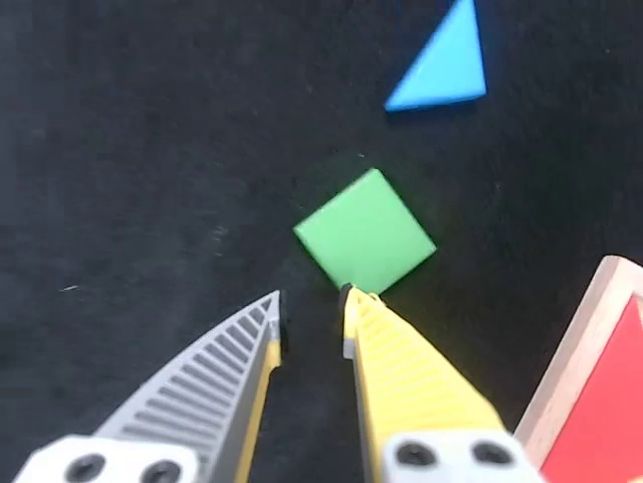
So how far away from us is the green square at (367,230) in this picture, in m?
0.15

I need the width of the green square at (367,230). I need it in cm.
3

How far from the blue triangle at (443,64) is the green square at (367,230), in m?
0.06

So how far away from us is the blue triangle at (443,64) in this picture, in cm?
16

